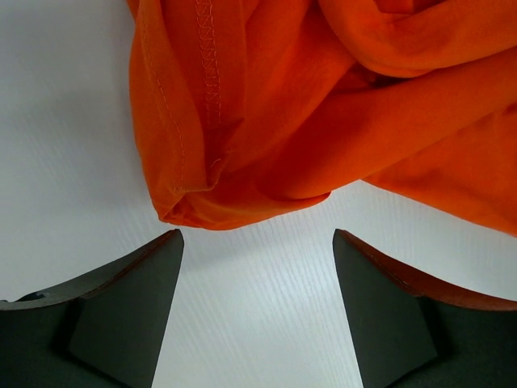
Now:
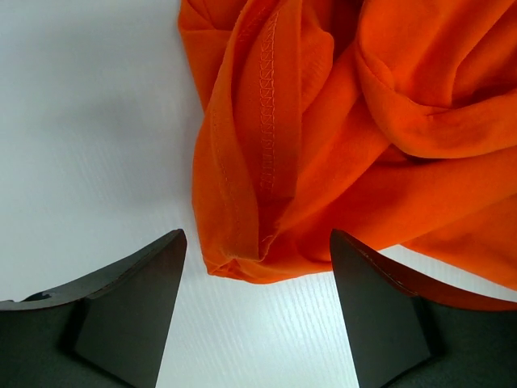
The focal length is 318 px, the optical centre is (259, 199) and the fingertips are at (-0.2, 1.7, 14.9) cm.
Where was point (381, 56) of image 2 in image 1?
out of view
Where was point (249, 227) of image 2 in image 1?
[195, 152]
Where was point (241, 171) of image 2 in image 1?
[179, 85]
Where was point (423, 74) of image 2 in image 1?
out of view
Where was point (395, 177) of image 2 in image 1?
[357, 102]
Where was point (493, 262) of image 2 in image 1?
[461, 196]
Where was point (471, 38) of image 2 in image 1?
out of view
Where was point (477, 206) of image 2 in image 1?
[443, 131]
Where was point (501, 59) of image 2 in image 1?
out of view
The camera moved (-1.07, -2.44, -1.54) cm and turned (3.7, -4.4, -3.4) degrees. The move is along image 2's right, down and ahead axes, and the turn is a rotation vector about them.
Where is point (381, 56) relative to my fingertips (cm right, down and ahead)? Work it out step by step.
Match in image 1: out of view, so can't triangulate
Depth ≈ 13.5 cm
Right of the camera = (x - centre x) · depth / focal length = (381 - 259) · 13.5 / 318 = 5.2 cm
Down from the camera = (y - centre y) · depth / focal length = (56 - 199) · 13.5 / 318 = -6.1 cm
Offset = (right, down, depth) - fingertips = (5.2, -6.1, 13.5) - (-0.2, 1.7, 14.9) = (5.4, -7.8, -1.4) cm
Between the fingers? no
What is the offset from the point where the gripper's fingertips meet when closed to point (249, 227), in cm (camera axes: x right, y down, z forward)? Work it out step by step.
Match in image 1: (195, 152)
Lens distortion: small
With the camera's turn undone = (195, 152) rotated by (-3.7, 4.4, 3.4) degrees = (223, 170)
Shift in y = 170 - 227 = -57 px
Pixels from centre = 170 - 199 = -29 px
Depth = (focal length · move down - pixels from centre · move ahead) / shift = (318 · (-2.44) - (-29) · (-1.54)) / (-57) = (-775.92 - 44.66) / (-57) = -820.58 / (-57) = 14.4 cm
Right of the camera = (x - centre x) · depth / focal length = (249 - 259) · 14.4 / 318 = -0.5 cm
Down from the camera = (y - centre y) · depth / focal length = (227 - 199) · 14.4 / 318 = 1.3 cm
Offset = (right, down, depth) - fingertips = (-0.5, 1.3, 14.4) - (-0.2, 1.7, 14.9) = (-0.3, -0.4, -0.5) cm
Between the fingers? yes
